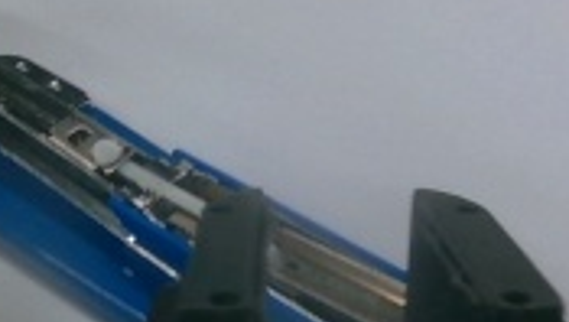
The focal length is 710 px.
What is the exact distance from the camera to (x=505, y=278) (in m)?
0.08

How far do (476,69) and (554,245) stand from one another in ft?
0.29

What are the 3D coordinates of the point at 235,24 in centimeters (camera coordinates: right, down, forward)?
(-2.0, -5.5, 29.1)

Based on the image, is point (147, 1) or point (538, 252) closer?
point (538, 252)

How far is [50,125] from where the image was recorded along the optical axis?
0.20 m

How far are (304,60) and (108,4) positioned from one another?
0.09 metres

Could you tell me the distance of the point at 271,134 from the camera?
9.44 inches

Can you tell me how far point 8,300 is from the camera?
188mm

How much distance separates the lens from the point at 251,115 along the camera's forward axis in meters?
0.25

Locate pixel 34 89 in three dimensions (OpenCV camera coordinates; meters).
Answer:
(-0.072, -0.020, 0.204)

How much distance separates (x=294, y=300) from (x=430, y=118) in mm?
118

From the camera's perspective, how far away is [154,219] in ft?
0.55

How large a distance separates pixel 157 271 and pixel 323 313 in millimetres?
49

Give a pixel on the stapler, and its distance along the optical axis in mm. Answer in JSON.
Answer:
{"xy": [76, 183], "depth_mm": 189}

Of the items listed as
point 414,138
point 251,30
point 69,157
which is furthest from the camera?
point 251,30

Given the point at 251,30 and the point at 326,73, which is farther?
the point at 251,30

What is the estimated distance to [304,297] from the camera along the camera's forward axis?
14.9 centimetres

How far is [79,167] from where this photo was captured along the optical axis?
0.605 ft
